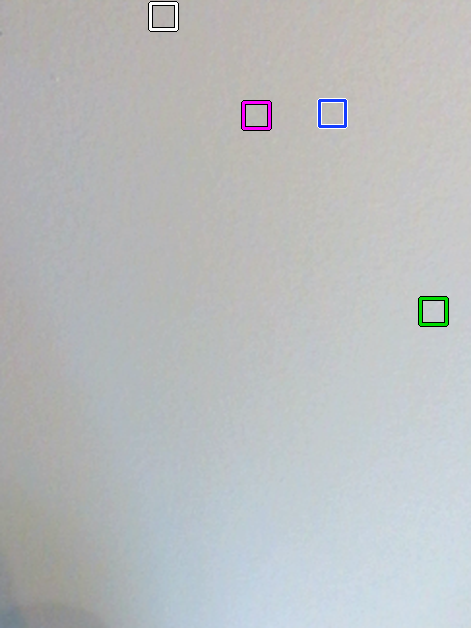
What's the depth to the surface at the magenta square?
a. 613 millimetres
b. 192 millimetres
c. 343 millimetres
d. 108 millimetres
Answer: a
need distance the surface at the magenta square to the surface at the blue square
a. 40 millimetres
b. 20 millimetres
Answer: a
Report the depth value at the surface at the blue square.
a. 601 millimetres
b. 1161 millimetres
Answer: a
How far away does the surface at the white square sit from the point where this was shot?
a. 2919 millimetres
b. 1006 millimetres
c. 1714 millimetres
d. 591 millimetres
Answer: d
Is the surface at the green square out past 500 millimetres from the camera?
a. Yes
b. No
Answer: a
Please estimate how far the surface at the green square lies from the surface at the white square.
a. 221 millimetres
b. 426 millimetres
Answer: a
